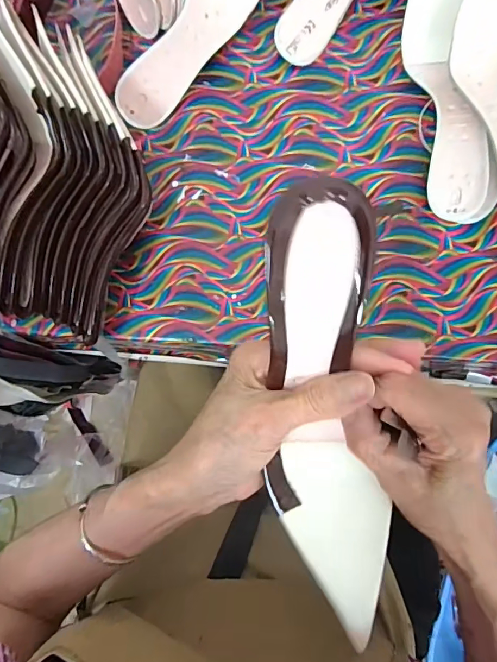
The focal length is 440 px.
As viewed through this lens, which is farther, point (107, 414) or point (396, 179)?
point (107, 414)

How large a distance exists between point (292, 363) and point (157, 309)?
0.23m

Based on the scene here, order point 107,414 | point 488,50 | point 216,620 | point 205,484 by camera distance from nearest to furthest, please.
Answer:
point 205,484
point 216,620
point 488,50
point 107,414

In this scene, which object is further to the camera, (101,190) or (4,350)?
(4,350)

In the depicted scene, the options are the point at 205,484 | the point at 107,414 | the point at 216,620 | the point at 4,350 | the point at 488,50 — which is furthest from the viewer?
the point at 107,414

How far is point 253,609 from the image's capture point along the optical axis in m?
0.34

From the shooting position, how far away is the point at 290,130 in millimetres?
444

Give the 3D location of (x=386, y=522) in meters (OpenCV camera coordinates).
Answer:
(0.082, 0.114, 0.252)

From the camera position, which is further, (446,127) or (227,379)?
(446,127)

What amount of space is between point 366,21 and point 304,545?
1.620 ft

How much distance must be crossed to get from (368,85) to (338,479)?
392 mm

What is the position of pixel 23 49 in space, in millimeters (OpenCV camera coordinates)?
(-179, -224, 362)

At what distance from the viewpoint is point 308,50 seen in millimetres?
448

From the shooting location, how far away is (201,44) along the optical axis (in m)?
0.44

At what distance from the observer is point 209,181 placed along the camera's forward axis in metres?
0.44

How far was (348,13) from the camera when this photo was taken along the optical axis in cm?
46.1

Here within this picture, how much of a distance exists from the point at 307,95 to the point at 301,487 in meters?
0.38

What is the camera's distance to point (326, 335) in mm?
220

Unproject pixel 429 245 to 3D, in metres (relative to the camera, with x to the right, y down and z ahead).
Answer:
(0.171, -0.079, 0.409)

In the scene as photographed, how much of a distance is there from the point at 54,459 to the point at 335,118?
541 millimetres

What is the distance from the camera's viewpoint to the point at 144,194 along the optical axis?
387mm

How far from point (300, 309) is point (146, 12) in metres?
0.42

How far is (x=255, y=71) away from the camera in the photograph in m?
0.46
